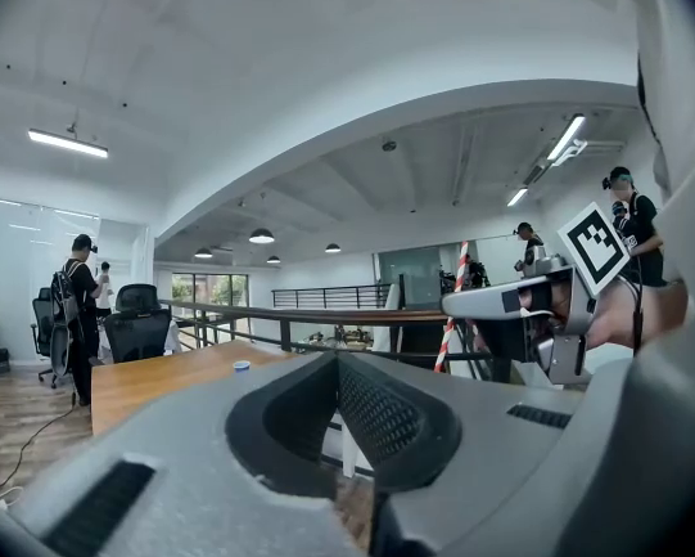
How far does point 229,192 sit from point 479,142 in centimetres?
390.1

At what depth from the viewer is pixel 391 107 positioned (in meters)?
0.87

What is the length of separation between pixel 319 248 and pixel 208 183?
5868 mm

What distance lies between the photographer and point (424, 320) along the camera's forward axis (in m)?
0.91

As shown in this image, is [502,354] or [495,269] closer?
[502,354]

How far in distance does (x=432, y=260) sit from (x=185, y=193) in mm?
7109

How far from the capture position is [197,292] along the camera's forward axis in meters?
5.58

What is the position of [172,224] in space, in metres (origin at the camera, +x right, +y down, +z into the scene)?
(-2.583, -0.750, 2.164)

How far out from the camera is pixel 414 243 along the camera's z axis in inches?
248.90

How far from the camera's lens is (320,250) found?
296.00 inches

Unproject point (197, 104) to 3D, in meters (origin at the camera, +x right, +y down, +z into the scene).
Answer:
(-2.035, -2.336, 1.577)

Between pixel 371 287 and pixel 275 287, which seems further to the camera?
pixel 275 287

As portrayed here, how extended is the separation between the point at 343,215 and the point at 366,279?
246.4 cm

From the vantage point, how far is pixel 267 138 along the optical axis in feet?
4.24

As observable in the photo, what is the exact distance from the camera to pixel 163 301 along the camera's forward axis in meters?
2.36

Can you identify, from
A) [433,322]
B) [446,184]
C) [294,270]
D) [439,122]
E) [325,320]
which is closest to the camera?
[433,322]

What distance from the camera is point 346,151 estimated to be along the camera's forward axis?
10.465 feet

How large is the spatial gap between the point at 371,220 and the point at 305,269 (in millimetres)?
3336

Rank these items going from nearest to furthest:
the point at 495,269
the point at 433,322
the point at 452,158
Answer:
the point at 433,322 < the point at 452,158 < the point at 495,269

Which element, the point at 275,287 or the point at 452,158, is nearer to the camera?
the point at 452,158

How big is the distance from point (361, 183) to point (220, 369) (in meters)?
4.71

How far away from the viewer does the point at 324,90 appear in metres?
1.05

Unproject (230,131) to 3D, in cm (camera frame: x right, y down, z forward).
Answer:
(-128.7, -161.0, 157.1)
